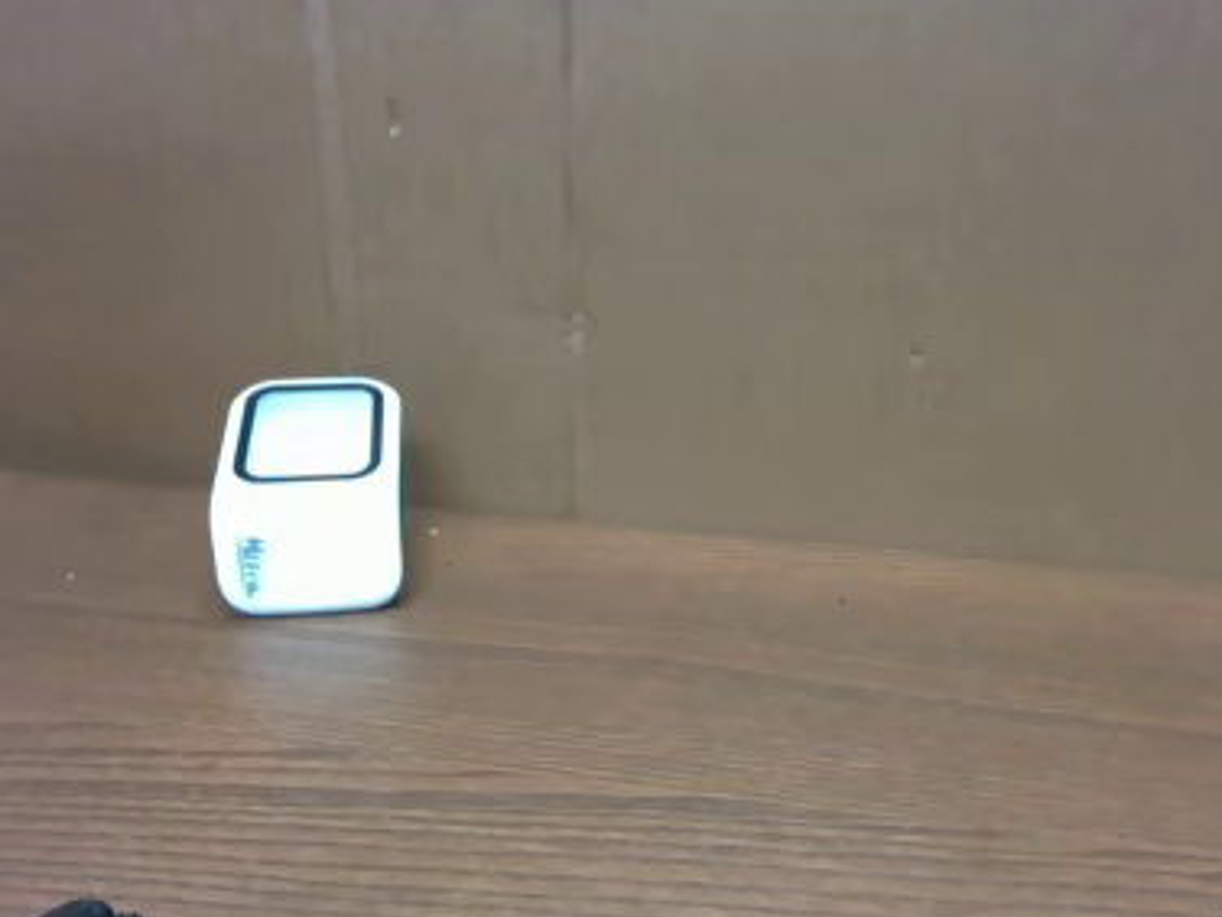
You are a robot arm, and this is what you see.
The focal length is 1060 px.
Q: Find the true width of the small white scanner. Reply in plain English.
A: I'd say 3.5 inches.
